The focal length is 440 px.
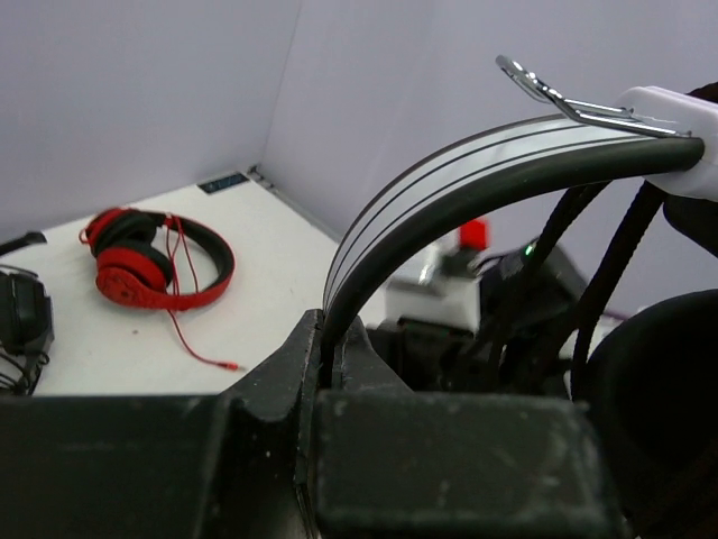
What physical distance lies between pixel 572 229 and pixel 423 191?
654mm

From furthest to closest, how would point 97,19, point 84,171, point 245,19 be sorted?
point 245,19
point 84,171
point 97,19

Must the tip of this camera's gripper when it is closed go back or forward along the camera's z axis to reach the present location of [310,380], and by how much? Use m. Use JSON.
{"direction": "back", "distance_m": 0.059}

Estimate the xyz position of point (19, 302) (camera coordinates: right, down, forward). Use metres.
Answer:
(-0.340, 0.030, 0.447)

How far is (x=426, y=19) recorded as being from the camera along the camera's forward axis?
0.649m

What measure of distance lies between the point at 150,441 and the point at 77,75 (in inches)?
24.92

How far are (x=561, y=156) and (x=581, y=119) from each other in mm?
16

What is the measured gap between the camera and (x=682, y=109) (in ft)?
0.299

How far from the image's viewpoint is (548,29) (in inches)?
22.66

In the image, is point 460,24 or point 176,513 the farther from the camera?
point 460,24

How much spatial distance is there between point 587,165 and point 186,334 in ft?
1.849

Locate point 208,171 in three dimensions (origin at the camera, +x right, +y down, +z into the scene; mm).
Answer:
(-265, -191, 818)

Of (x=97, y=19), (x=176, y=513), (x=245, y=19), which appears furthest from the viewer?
(x=245, y=19)

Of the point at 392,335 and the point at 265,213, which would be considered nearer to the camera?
the point at 392,335

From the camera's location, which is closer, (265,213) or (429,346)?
(429,346)

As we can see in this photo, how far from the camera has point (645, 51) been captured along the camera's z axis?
1.742ft

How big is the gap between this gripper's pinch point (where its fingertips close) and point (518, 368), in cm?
22.4

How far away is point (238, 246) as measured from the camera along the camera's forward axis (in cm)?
72.7

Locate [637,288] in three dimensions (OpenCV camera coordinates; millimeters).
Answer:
(426, 21, 647)

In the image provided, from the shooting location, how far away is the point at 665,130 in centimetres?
9.0

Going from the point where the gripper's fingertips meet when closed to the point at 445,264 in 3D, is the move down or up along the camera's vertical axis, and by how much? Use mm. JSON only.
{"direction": "up", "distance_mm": 22}

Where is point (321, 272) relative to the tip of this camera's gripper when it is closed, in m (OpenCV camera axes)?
(-0.044, -0.019, 0.605)

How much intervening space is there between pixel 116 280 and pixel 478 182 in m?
0.534

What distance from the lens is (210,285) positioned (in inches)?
23.53

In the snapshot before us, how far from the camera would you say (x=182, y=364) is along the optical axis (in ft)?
1.777

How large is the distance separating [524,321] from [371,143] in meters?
0.547

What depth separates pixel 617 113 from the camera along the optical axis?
0.317ft
